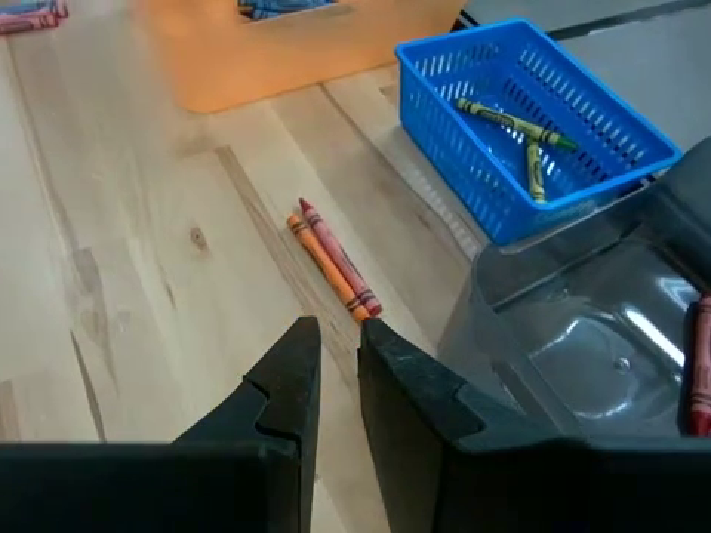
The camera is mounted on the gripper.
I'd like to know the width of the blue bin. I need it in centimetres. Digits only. 11.7
